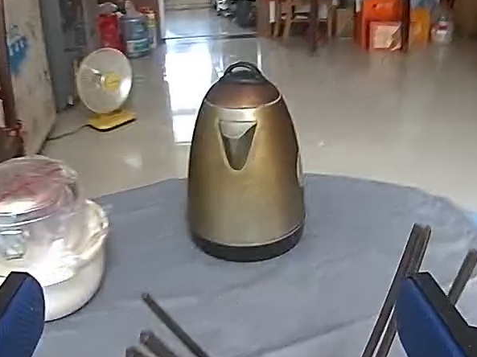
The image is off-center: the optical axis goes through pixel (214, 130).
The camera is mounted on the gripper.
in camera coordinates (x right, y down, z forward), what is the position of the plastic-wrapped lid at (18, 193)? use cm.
(-20.0, 5.0, 47.4)
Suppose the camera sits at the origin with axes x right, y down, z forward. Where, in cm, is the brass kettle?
(3.7, 7.8, 57.7)
